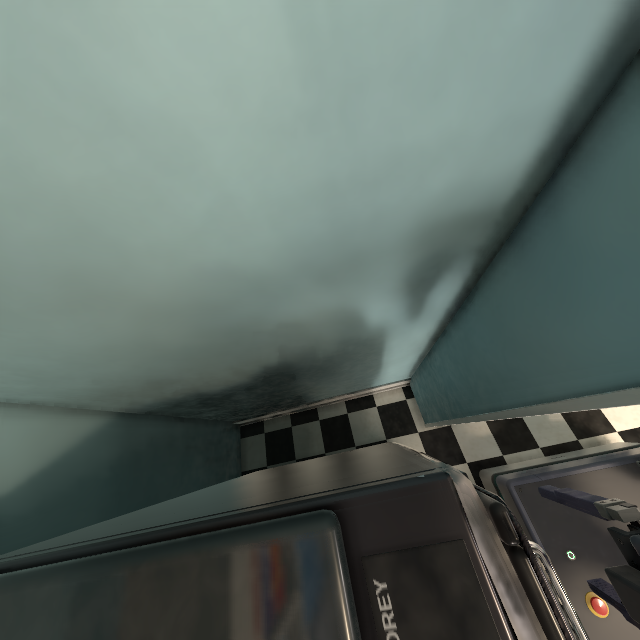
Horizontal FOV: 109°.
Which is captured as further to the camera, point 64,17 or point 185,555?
point 185,555

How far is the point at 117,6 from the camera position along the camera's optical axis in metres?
0.11

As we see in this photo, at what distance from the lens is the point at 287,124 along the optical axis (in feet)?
0.52

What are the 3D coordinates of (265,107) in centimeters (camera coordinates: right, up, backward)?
(-3.6, 13.9, -14.9)

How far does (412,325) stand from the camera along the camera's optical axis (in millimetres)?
530

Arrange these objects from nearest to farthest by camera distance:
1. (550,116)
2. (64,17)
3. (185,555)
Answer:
1. (64,17)
2. (550,116)
3. (185,555)

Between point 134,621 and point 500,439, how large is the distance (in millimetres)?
1278

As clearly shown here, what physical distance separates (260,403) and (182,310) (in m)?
0.73

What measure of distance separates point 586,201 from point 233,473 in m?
1.39

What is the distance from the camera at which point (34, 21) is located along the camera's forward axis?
10.7 cm

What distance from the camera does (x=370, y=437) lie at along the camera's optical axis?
111.3 centimetres

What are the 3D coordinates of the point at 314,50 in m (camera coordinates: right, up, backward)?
(-0.003, 0.156, -0.132)

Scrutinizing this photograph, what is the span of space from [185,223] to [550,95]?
31.3 cm

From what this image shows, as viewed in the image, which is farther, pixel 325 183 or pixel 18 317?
pixel 18 317

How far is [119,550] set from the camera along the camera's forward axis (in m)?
0.26

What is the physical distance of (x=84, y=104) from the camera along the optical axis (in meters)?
0.13

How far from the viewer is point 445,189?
0.755ft

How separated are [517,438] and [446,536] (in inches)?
43.97

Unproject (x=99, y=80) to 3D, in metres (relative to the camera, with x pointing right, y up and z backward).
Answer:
(-0.122, 0.132, -0.126)

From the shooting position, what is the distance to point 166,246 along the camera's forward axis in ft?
0.73

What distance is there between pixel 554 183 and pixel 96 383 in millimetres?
786

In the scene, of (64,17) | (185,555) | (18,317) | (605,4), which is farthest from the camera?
(18,317)

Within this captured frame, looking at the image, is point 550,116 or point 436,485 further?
point 436,485
